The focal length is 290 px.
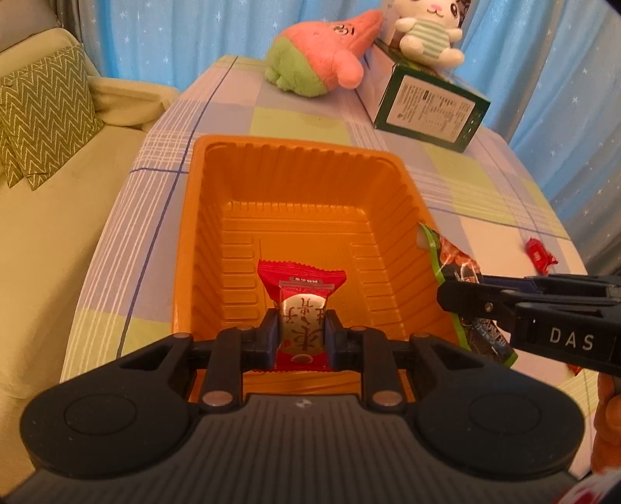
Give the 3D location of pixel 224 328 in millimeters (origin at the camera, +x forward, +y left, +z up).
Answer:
(213, 61, -64)

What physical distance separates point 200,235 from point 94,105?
105.2cm

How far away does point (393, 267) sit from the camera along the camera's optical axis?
10.74 inches

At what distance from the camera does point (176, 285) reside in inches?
6.29

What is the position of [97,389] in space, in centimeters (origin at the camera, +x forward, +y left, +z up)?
(5.3, 5.2, -3.6)

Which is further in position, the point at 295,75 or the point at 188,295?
the point at 295,75

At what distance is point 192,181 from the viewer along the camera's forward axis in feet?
0.689

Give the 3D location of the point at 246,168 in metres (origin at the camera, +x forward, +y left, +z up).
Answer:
(0.269, 0.054, 0.074)

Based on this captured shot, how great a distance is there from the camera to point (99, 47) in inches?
28.61

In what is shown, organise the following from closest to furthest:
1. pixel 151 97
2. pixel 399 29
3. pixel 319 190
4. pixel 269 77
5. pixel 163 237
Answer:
pixel 163 237, pixel 319 190, pixel 399 29, pixel 269 77, pixel 151 97

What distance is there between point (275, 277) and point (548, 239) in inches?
21.40

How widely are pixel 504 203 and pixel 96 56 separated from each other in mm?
1420

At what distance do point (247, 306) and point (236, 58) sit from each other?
1.899ft

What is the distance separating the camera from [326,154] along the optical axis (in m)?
0.275

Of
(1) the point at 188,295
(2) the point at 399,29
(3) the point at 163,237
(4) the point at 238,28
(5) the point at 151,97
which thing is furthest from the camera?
(5) the point at 151,97

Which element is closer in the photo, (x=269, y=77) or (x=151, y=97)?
(x=269, y=77)

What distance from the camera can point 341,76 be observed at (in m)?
0.402

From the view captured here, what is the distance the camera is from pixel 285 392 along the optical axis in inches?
7.72

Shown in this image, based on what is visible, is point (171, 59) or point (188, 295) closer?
point (188, 295)

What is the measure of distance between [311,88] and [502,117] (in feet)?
2.007

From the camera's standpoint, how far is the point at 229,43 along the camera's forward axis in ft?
2.349

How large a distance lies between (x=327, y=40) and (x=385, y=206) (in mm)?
327

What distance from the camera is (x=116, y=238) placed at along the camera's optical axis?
236mm
